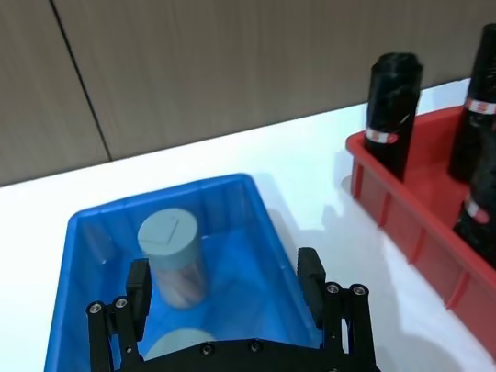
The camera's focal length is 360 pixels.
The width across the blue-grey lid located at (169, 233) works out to 48 mm.
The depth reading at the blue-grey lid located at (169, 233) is 289 mm.
